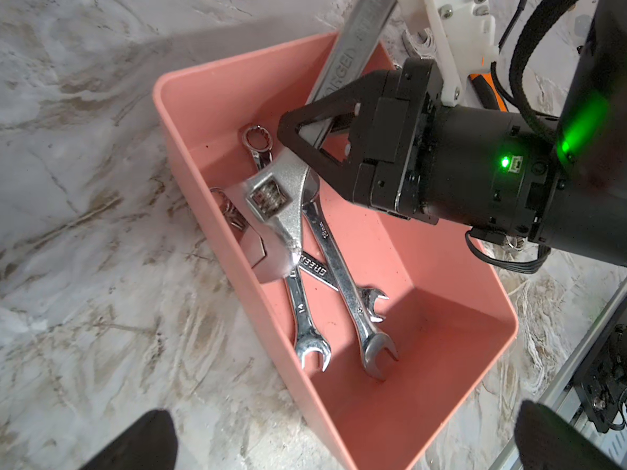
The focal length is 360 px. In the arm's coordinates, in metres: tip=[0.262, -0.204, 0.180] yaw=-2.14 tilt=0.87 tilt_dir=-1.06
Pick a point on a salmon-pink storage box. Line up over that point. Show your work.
Salmon-pink storage box: pixel (449, 325)
Going straight down, the gripper lands at: (225, 367)
Error right in the picture ~ 0.173 m
Error up in the picture ~ 0.024 m
Picture right, in the arm's axes = (cos(yaw), sin(yaw)) = (cos(-2.14), sin(-2.14)) = (-0.539, -0.842)
Picture up, in the arm's axes = (-sin(yaw), cos(yaw)) = (0.842, -0.539)
Move = error right * picture right + error up * picture up = 0.173 * (-0.539, -0.842) + 0.024 * (0.842, -0.539) = (-0.073, -0.159) m
Goal = tip + move = (0.262, -0.204) + (-0.073, -0.159) = (0.189, -0.363) m
Distance to move = sqrt((-0.073)**2 + (-0.159)**2) = 0.175 m
Already lined up (within 0.02 m)? 0.175 >= 0.02, so no
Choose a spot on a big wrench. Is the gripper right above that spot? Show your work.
Big wrench: pixel (269, 197)
Going straight down, the gripper lands at: (225, 367)
Error right in the picture ~ 0.012 m
Error up in the picture ~ 0.100 m
Picture right, in the arm's axes = (cos(yaw), sin(yaw)) = (cos(-2.14), sin(-2.14)) = (-0.539, -0.842)
Picture up, in the arm's axes = (-sin(yaw), cos(yaw)) = (0.842, -0.539)
Move = error right * picture right + error up * picture up = 0.012 * (-0.539, -0.842) + 0.100 * (0.842, -0.539) = (0.078, -0.064) m
Goal = tip + move = (0.262, -0.204) + (0.078, -0.064) = (0.340, -0.268) m
Distance to move = sqrt(0.078**2 + (-0.064)**2) = 0.101 m
Lined up (within 0.02 m)? 0.101 >= 0.02, so no
